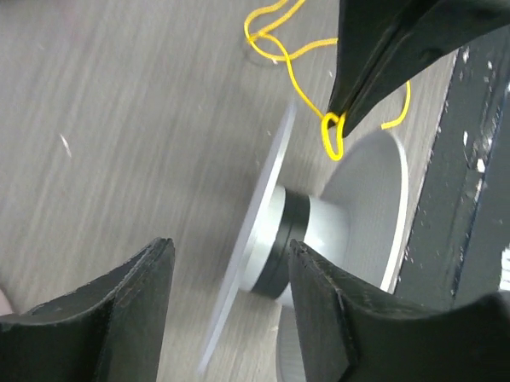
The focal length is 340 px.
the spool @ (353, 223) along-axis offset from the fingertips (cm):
4.0
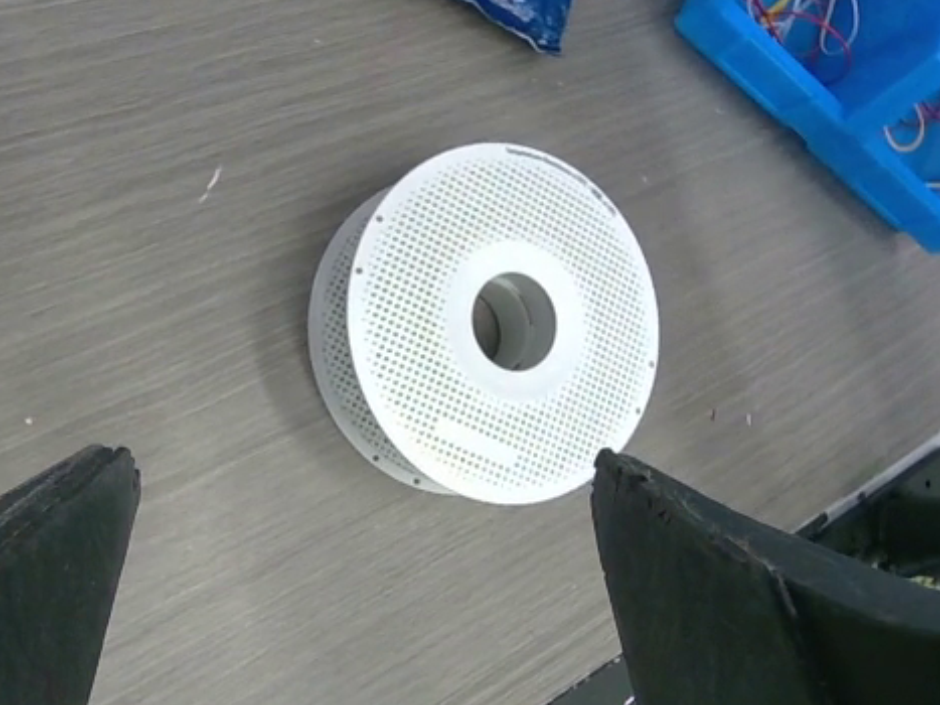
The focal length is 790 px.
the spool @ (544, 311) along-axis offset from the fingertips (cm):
23.2
